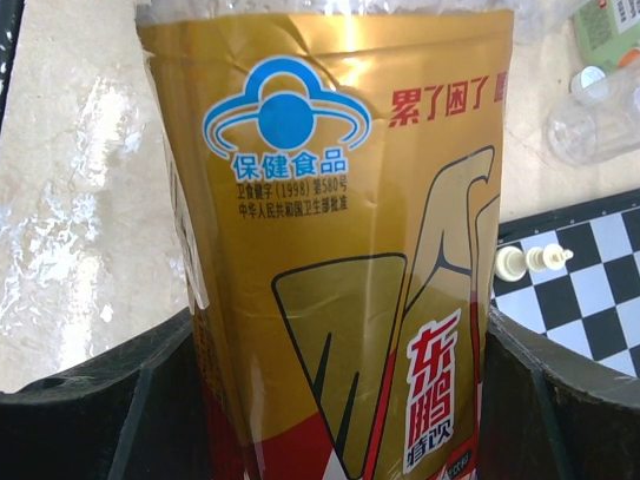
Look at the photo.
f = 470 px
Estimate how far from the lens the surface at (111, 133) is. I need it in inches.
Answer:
11.9 in
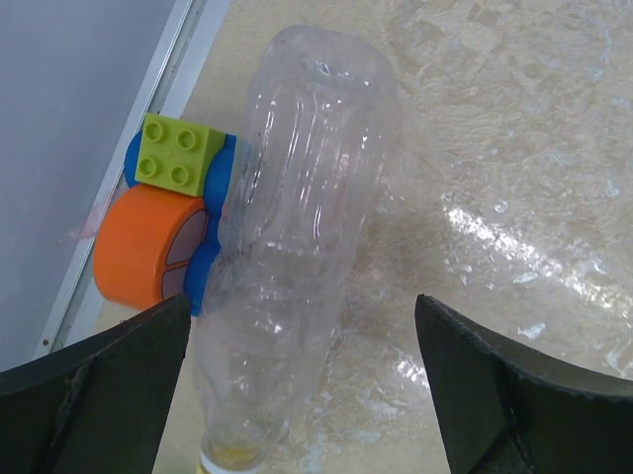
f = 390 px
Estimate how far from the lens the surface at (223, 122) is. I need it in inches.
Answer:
8.3 in
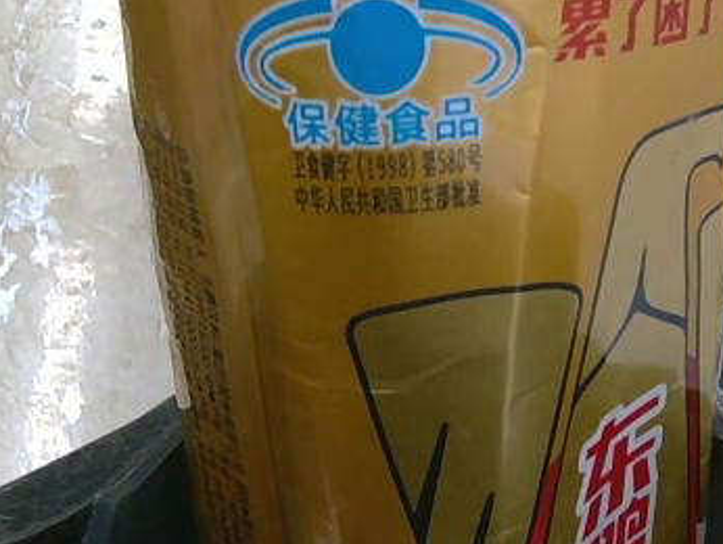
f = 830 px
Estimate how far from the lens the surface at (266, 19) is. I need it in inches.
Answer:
2.5 in
